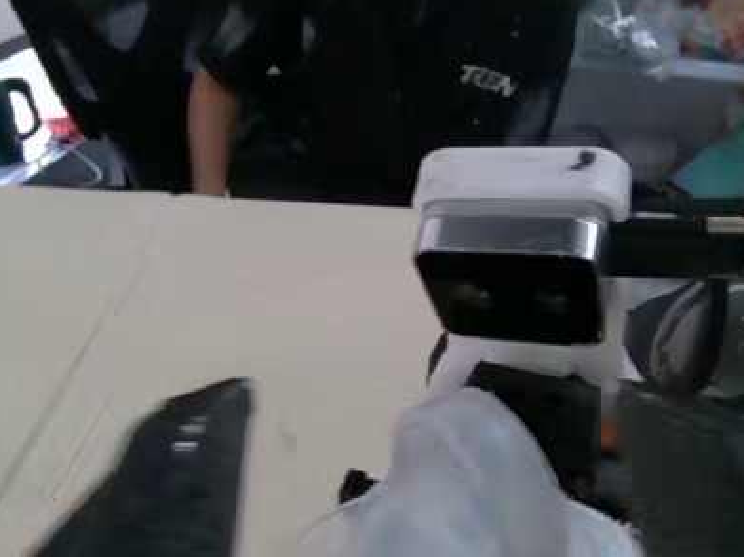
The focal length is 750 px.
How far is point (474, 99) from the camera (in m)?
0.924
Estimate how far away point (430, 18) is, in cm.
90.3
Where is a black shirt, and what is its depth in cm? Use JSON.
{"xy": [402, 59], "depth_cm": 91.8}
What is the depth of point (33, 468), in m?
0.402
